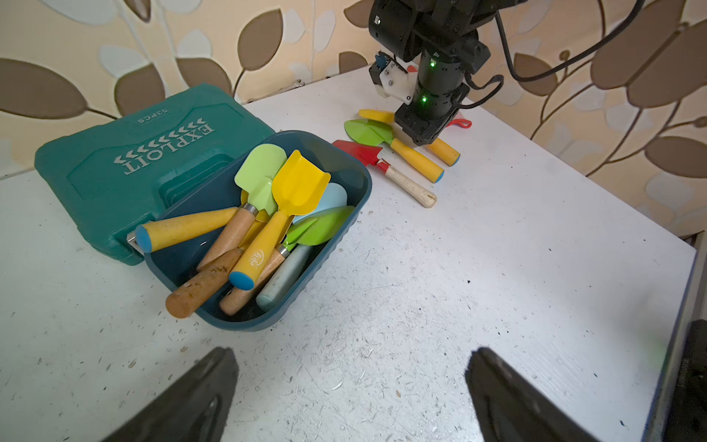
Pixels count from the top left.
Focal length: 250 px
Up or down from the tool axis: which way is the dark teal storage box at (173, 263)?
down

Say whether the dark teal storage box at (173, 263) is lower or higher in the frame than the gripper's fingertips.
higher

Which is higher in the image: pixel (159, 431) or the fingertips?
the fingertips

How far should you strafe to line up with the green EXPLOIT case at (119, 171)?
281 mm left

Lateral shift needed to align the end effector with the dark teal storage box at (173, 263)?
192 mm left

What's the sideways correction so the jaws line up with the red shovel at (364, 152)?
20 mm right

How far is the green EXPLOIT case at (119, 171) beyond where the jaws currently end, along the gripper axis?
227 mm

